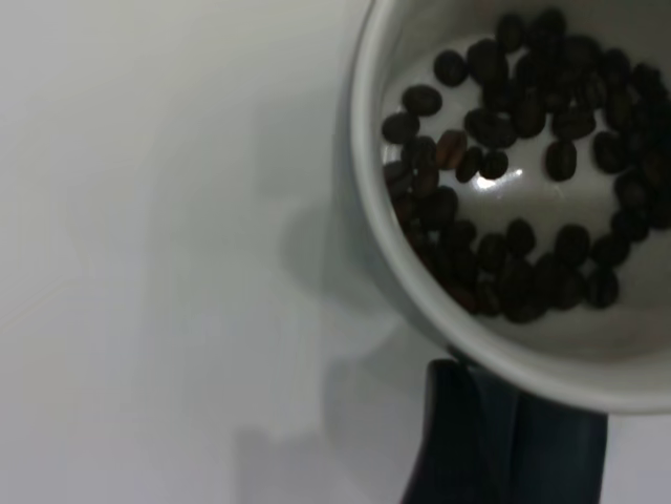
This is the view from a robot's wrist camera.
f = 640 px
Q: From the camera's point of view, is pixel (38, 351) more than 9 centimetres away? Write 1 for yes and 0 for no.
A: 1
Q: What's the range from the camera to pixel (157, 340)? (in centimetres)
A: Roughly 19.8 centimetres from the viewpoint.
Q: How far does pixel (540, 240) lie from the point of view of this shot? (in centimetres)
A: 19.1 centimetres or so.
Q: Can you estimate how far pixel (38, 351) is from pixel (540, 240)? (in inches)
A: Approximately 6.2 inches.
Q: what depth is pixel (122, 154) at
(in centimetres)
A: Looks like 19.8 centimetres.
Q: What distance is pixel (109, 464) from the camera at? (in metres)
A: Pixel (109, 464) sits about 0.199 metres away.
